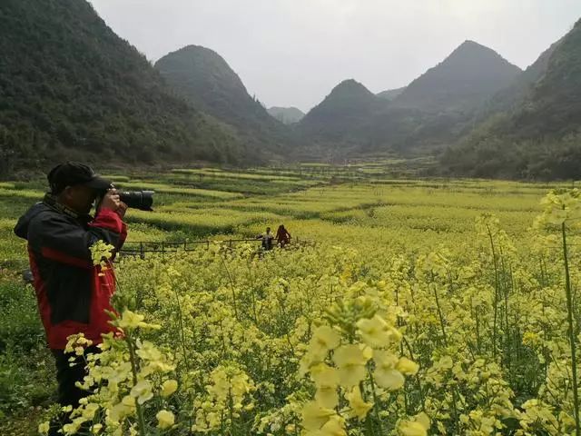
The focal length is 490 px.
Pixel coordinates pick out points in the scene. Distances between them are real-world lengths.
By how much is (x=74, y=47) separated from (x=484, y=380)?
8064cm

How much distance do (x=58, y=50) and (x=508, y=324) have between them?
3009 inches

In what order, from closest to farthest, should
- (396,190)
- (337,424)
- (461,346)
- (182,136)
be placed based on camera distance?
(337,424)
(461,346)
(396,190)
(182,136)

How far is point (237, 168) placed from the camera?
72.8 m

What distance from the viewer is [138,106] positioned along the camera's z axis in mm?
72875

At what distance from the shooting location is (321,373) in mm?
1220

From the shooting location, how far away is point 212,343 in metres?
3.89

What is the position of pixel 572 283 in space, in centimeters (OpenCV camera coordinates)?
(307, 72, 534)

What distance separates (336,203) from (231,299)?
25733 millimetres

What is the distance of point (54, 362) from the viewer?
6.75 m

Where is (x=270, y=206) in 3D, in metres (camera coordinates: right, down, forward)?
(-1.18, -0.69, 29.66)

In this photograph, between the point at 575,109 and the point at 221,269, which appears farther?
the point at 575,109

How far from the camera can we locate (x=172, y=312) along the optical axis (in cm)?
493

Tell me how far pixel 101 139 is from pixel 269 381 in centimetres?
5970

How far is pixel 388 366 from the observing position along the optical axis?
4.16 ft

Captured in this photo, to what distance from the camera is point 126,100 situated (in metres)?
71.5

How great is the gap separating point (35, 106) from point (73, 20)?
2990cm

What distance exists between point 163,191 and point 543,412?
35.2 metres

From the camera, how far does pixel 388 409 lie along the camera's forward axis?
2.63 metres

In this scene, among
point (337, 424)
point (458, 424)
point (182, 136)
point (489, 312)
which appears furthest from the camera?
point (182, 136)

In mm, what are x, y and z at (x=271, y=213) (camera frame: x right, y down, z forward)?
(-1024, -225, 27016)

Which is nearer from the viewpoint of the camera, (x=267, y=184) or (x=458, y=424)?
(x=458, y=424)

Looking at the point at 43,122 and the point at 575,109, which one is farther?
the point at 575,109
